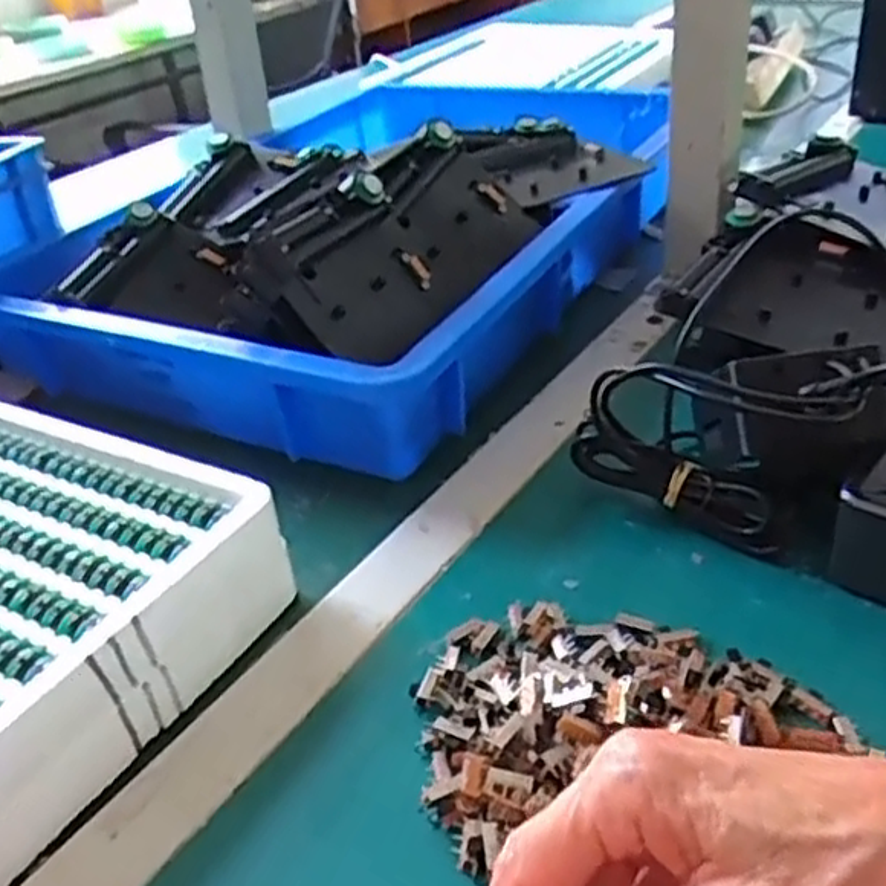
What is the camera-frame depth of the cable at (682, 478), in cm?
45.3
